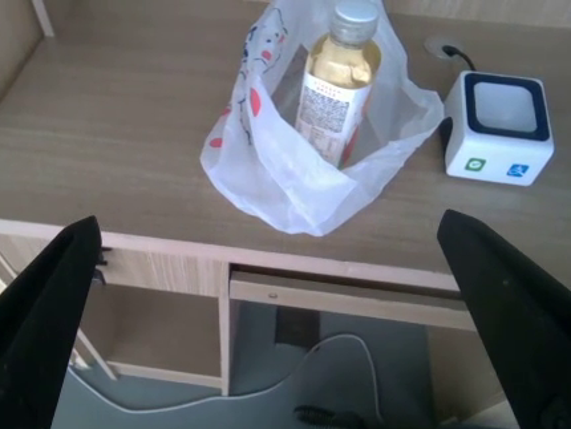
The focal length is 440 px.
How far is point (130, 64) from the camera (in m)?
0.580
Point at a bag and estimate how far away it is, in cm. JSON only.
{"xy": [270, 173], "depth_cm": 40.3}
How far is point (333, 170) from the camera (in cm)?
35.5
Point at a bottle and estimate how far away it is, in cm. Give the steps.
Location: (343, 60)
Endpoints: (305, 70), (369, 88)
Span in the image = sqrt((369 - 305)^2 + (88 - 70)^2) = 66 px
True span: about 5.7 cm
Depth = focal length * true span / span in the image = 440 * 5.7 / 66 = 38.0 cm
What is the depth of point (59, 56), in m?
0.588
